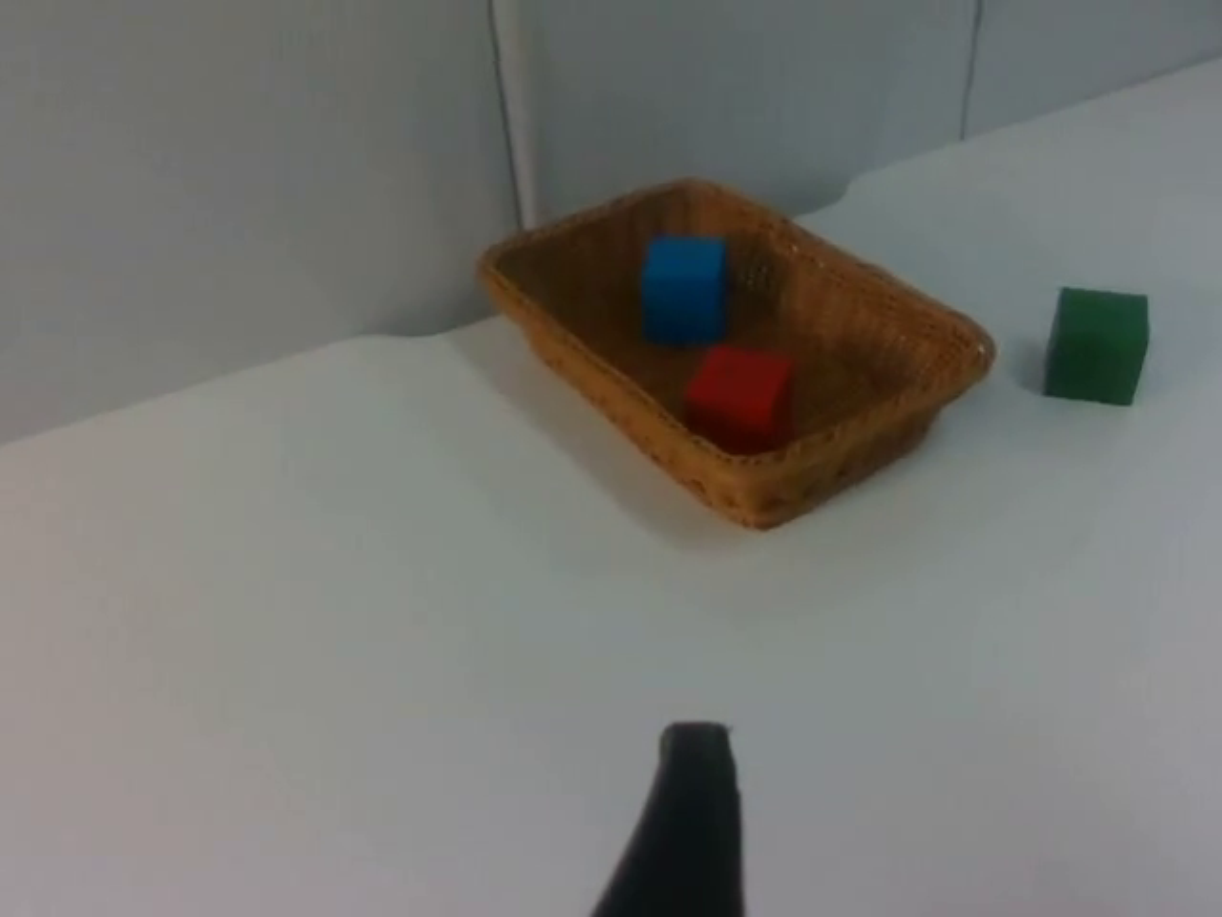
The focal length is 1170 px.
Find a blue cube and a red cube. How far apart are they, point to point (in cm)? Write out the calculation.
Blue cube: at (684, 268), depth ≈ 72.7 cm
Red cube: at (739, 392), depth ≈ 62.7 cm
Difference across the image ≈ 8.8 cm
Depth difference = 72.7 - 62.7 = 10.0 cm
Distance = √(difference across the image² + depth difference²) = √(8.8² + 10.0²) = 13.3 cm
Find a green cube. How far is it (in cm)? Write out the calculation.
Location: (1100, 329)
Edges: (1091, 399), (1104, 293)
Apparent size = √((1104 - 1091)² + (399 - 293)²) = 107 px
Real size ≈ 6.3 cm
Depth = focal length × real size / apparent size = 1170 × 6.3 / 107 = 68.9 cm
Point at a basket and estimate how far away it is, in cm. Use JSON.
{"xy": [881, 354], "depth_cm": 70.4}
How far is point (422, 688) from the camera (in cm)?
56.4
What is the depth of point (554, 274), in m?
0.779
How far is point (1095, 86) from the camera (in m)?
1.025
